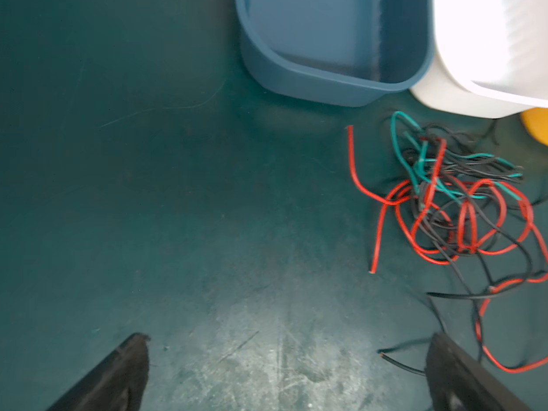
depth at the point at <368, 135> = 28.5cm
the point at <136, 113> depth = 23.9cm
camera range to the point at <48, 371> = 21.3cm
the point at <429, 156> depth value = 27.7cm
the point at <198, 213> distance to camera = 24.3cm
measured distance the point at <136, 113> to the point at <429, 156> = 26.5cm
